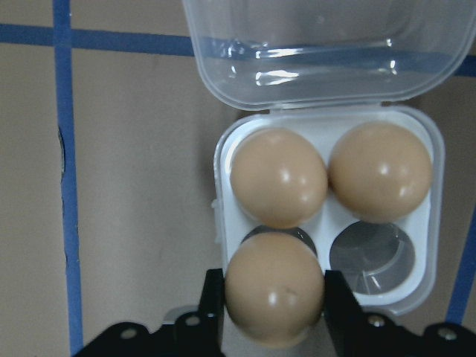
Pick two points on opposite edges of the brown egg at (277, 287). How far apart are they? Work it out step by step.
Physical size ≈ 3.9 cm
Endpoints: (224, 279), (323, 295)
Size in pixels = √((323 - 224)² + (295 - 279)²) = 100 px
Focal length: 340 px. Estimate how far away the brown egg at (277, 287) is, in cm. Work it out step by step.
Depth = focal length · physical size / size in pixels = 340 · 3.9 / 100 = 13.3 cm
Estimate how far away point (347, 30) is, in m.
0.17
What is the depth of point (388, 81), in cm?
17.5
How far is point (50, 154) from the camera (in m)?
0.20
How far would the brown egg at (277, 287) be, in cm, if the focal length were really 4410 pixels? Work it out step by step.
Depth = focal length · physical size / size in pixels = 4410 · 3.9 / 100 = 172.0 cm
